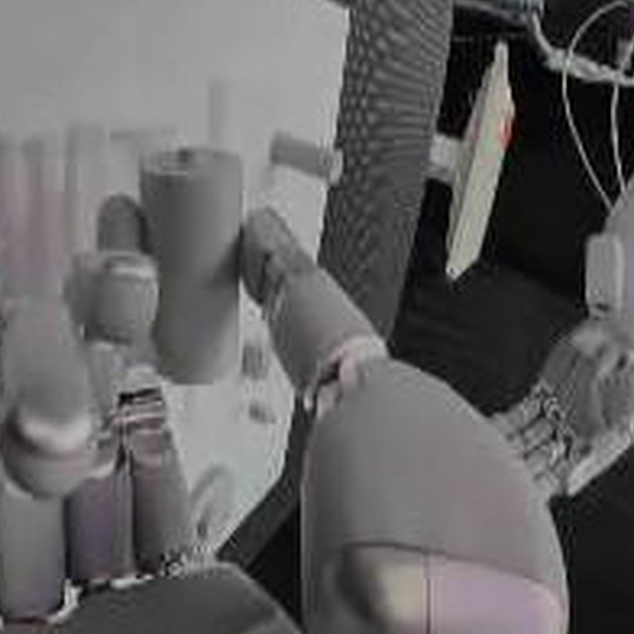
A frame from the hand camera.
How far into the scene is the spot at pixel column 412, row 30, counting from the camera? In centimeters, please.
46.5 centimeters
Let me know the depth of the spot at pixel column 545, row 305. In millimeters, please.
2528 millimeters
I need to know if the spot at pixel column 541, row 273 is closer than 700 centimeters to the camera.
yes
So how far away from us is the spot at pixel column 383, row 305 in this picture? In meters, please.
0.677 meters
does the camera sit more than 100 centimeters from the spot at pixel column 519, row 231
yes
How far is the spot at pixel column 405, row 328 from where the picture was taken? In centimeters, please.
196.8 centimeters
